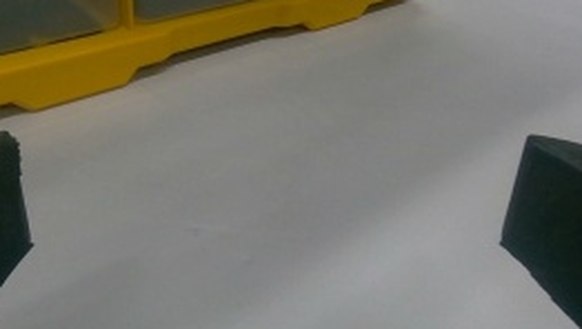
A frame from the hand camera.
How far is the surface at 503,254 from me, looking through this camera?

0.193 m

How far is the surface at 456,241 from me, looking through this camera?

0.197 m

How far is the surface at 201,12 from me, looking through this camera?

0.277 m

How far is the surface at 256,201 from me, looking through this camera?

0.198 m

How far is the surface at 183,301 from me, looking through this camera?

0.154 m

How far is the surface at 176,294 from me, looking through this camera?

0.156 m

